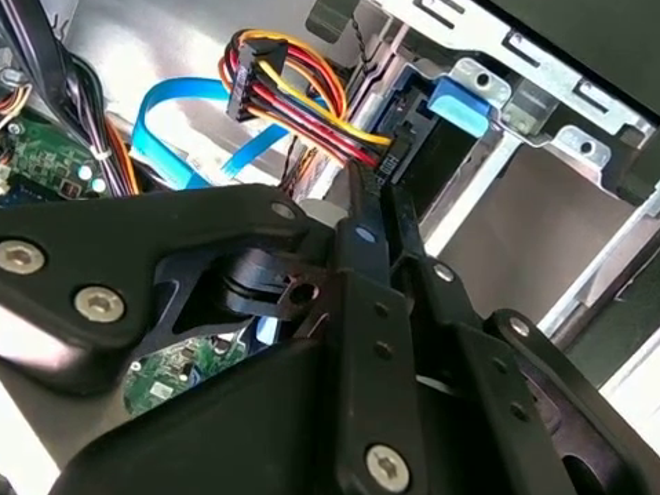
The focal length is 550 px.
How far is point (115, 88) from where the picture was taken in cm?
30.1

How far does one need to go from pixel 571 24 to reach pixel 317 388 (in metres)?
0.101

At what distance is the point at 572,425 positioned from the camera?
10.3 centimetres

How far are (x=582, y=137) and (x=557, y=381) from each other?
0.244ft

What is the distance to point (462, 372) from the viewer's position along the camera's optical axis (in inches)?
3.75

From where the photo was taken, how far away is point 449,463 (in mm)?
81

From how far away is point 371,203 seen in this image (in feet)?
0.471

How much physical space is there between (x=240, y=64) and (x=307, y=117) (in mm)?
24

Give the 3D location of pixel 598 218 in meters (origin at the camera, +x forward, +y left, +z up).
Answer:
(0.188, -0.093, 0.010)

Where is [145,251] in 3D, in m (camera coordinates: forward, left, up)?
(0.086, 0.029, -0.001)

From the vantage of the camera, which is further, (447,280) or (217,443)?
(447,280)

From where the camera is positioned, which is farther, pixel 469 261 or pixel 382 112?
pixel 469 261

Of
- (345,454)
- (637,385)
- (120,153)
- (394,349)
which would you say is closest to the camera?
(345,454)

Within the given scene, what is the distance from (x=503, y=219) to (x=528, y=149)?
0.040 metres

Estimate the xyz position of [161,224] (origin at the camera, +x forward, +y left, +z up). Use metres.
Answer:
(0.094, 0.029, 0.004)

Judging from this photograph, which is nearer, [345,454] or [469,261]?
[345,454]

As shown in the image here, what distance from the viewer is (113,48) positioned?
29.2 cm

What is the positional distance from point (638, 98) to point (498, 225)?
0.144 metres

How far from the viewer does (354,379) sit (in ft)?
0.255

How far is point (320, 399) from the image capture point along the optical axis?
0.264 ft

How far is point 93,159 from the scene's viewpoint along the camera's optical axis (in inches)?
11.84

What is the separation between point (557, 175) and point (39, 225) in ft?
0.694

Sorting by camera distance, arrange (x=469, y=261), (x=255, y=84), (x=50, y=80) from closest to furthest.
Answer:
(x=255, y=84)
(x=50, y=80)
(x=469, y=261)
